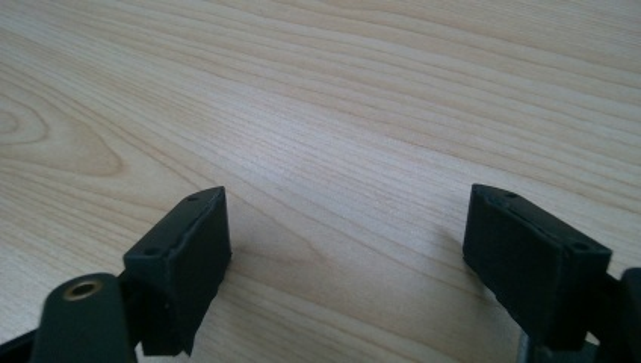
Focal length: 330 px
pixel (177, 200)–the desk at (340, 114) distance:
3.0 in
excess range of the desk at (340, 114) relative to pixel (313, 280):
1.3 in
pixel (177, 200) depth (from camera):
5.0 in
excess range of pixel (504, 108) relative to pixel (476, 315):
1.4 in
